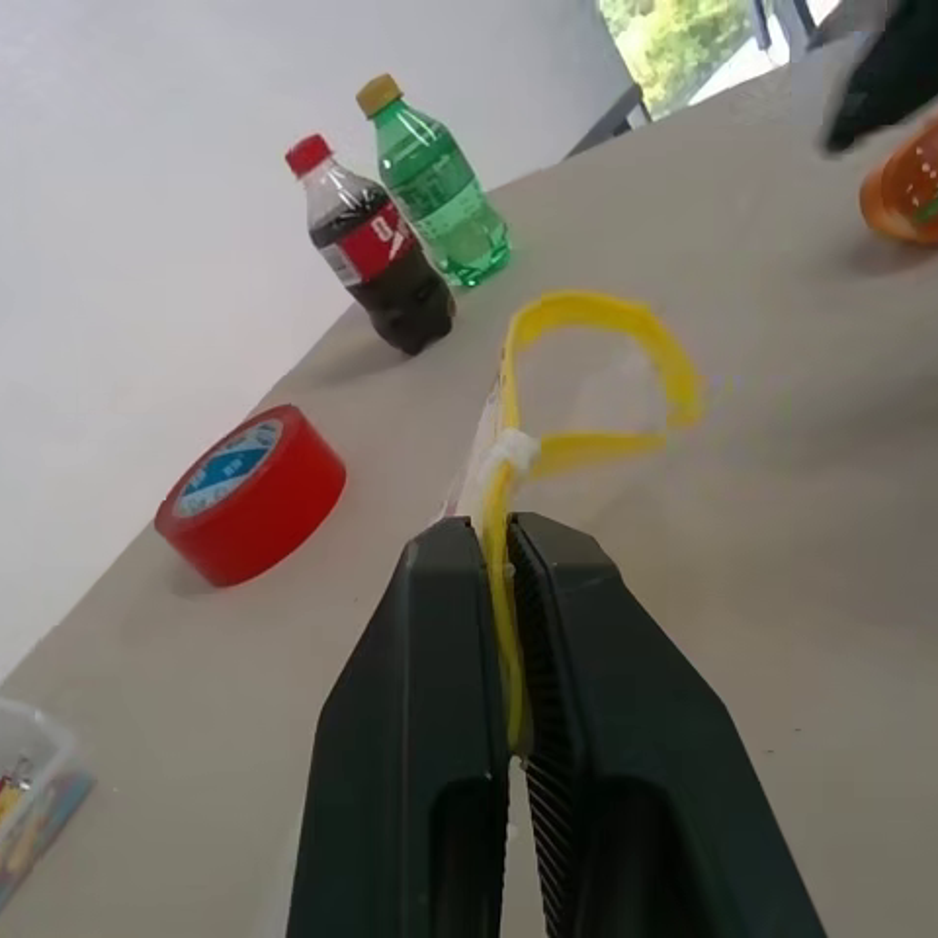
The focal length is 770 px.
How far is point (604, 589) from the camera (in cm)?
7.5
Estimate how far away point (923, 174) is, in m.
0.293
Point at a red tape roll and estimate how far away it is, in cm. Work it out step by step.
Pixel: (249, 491)
Edge pixels: (188, 563), (318, 433)
Apparent size = √((318 − 188)² + (563 − 433)²) = 184 px
True size ≈ 10.8 cm
Depth = focal length × true size ÷ apparent size = 770 × 10.8 ÷ 184 = 45.2 cm
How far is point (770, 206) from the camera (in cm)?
40.5
